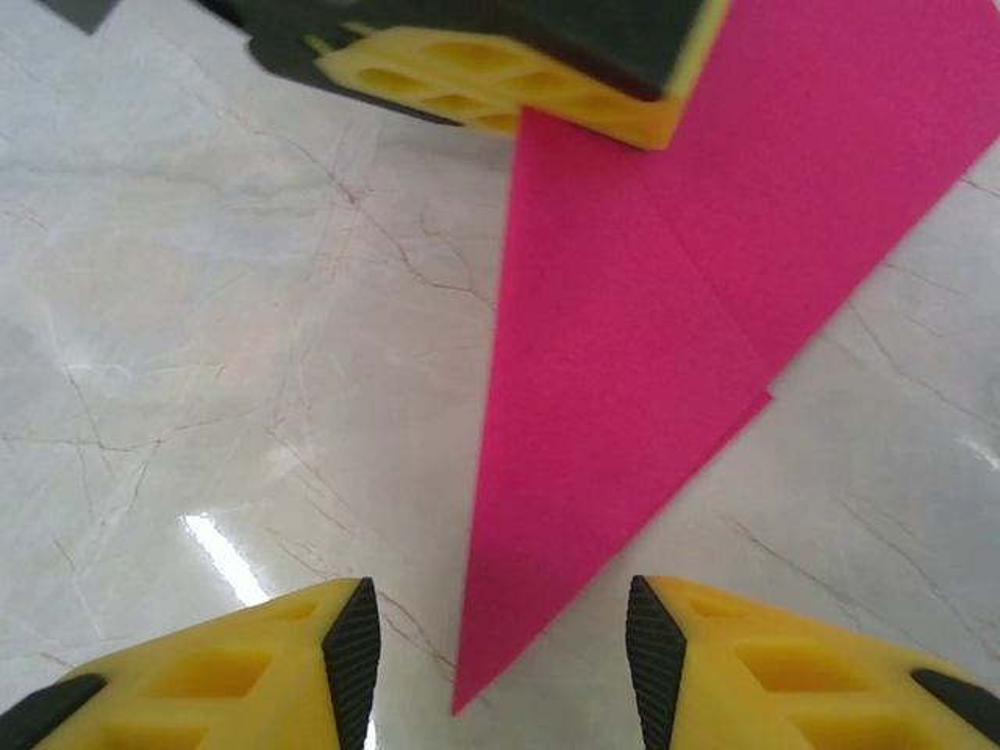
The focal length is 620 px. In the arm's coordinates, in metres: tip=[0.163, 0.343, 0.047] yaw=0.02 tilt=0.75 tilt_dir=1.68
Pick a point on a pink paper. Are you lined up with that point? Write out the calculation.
Pink paper: pixel (672, 274)
Spot straight below the gripper: (516, 595)
Offset right in the image ≈ 0.035 m
Offset up in the image ≈ 0.066 m
Image right, in the arm's axes = (cos(yaw), sin(yaw)) = (cos(0.02), sin(0.02)) = (1.000, 0.020)
Image up, in the arm's axes = (-sin(yaw), cos(yaw)) = (-0.020, 1.000)
Move = offset right × image right + offset up × image up = 0.035 × (1.000, 0.020) + 0.066 × (-0.020, 1.000) = (0.034, 0.067) m
New position = tip + move = (0.163, 0.343) + (0.034, 0.067) = (0.197, 0.410) m
Distance to move = √(0.034² + 0.067²) = 0.075 m
Lined up (within 0.02 m)? 0.075 ≥ 0.02, so no
